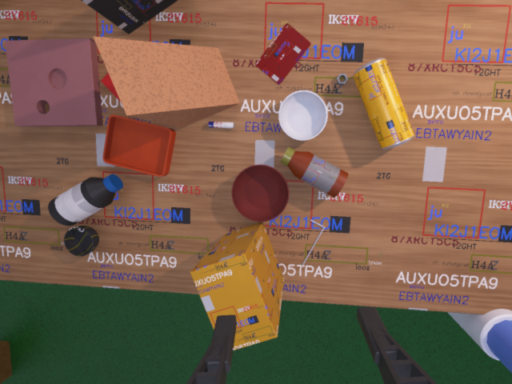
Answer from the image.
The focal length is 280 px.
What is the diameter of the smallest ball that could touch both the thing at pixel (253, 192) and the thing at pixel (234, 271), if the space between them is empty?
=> 0.5cm
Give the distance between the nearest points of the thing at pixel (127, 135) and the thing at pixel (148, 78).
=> 1.2cm
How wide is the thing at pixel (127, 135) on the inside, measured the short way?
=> 8.0cm
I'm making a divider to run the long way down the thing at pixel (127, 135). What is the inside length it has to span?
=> 10.9cm
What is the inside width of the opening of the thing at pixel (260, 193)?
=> 9.5cm
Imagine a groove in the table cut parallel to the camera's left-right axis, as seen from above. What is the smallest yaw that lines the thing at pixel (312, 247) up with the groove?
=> 63°
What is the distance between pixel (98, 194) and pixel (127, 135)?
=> 11.5cm
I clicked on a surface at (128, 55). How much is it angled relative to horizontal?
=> 54°
